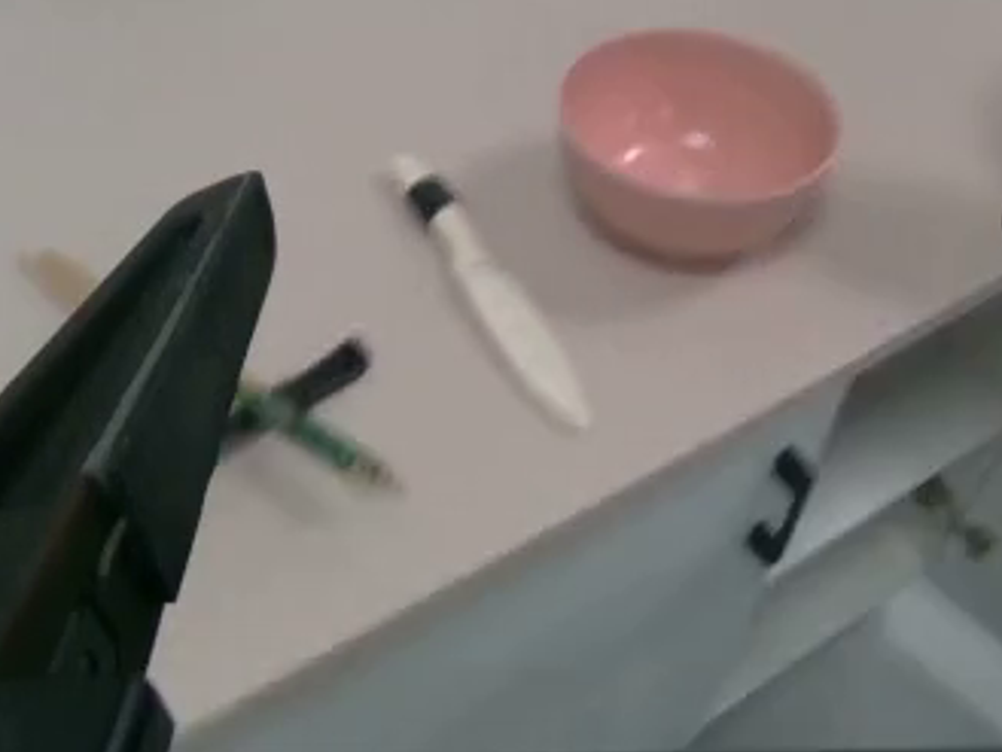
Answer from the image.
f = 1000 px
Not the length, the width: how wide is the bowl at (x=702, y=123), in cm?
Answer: 14.1
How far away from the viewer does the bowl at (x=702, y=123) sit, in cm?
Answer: 56.4
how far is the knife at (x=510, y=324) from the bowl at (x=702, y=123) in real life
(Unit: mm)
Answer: 180
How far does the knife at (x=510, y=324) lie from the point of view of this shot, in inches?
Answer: 18.1
